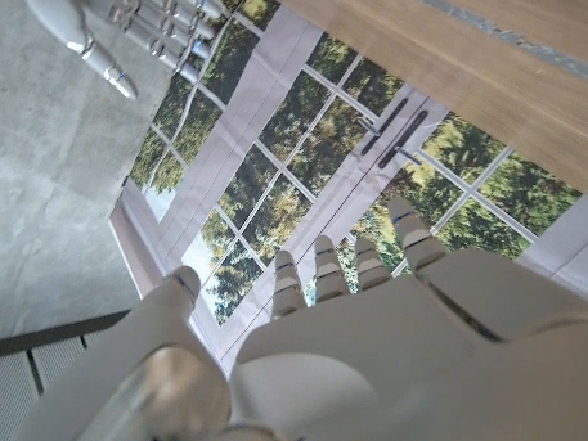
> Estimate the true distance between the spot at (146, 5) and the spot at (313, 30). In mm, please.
452
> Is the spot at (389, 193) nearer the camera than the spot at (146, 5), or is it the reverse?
spot at (146, 5)
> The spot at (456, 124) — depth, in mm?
516
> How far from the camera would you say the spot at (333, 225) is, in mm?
607
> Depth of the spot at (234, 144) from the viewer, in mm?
759
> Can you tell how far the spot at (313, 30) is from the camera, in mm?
672
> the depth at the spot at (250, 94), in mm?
747
